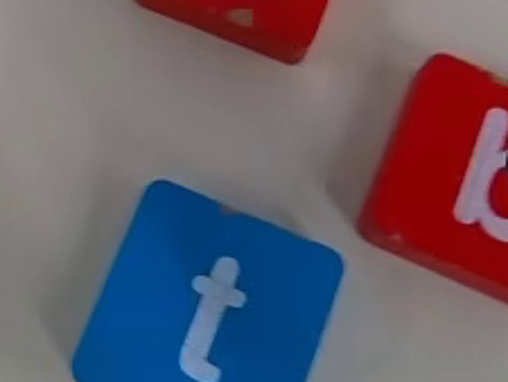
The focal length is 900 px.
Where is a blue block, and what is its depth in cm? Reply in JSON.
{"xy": [204, 333], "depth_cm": 13.5}
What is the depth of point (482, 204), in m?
0.142
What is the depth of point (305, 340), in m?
0.135
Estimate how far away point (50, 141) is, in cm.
15.8
